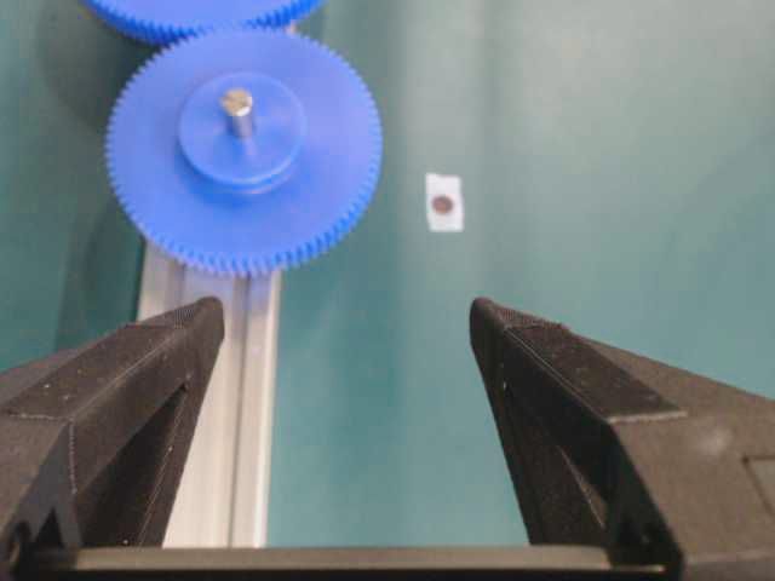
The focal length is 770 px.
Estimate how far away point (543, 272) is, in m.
0.381
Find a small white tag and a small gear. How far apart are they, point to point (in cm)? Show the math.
Small white tag: pixel (445, 211), depth ≈ 39.0 cm
Small gear: pixel (244, 148), depth ≈ 32.9 cm
Difference across the image ≈ 9.4 cm
Depth difference = 39.0 - 32.9 = 6.1 cm
Straight-line distance = √(difference across the image² + depth difference²) = √(9.4² + 6.1²) = 11.2 cm
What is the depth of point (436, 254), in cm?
38.2
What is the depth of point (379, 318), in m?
0.369
